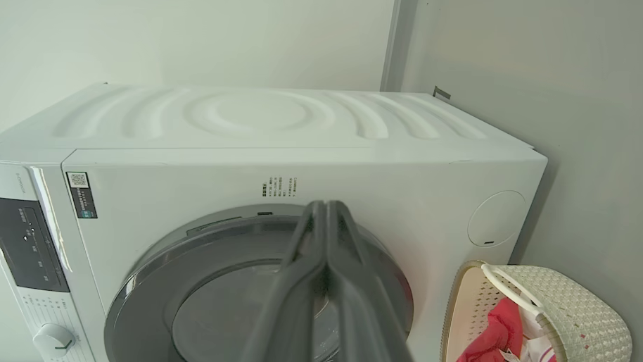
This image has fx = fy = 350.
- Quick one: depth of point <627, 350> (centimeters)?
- 38 cm
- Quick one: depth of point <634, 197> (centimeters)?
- 37 cm
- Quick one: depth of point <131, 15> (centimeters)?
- 75 cm
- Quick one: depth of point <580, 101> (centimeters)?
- 43 cm
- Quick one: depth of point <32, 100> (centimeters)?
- 76 cm
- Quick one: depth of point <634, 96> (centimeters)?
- 36 cm
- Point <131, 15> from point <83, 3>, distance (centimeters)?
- 10 cm
